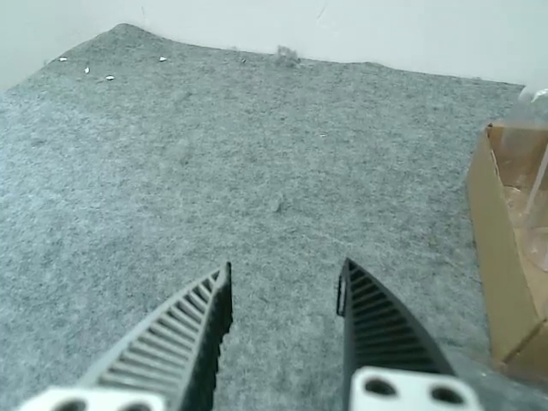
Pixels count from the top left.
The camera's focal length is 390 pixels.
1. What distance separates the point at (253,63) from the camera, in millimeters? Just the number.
489
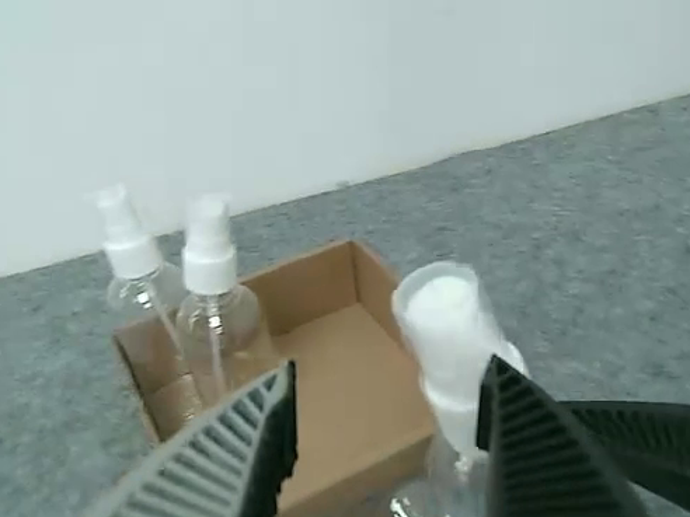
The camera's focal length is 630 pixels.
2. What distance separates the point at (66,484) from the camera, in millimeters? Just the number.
387
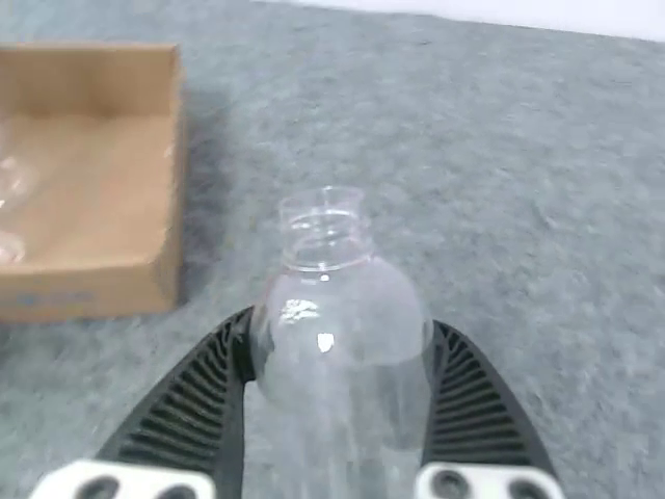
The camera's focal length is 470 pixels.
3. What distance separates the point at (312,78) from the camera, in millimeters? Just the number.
393
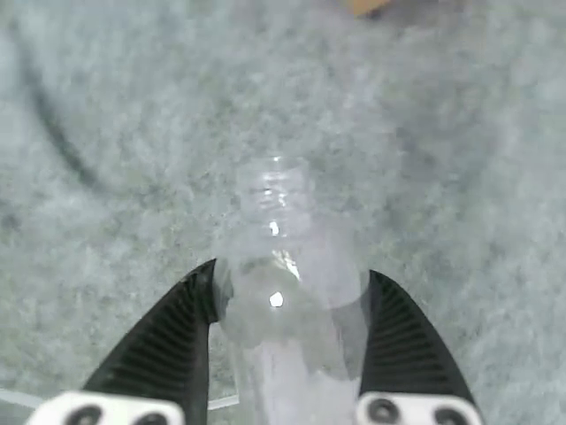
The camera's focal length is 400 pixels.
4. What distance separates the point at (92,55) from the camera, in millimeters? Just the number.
119
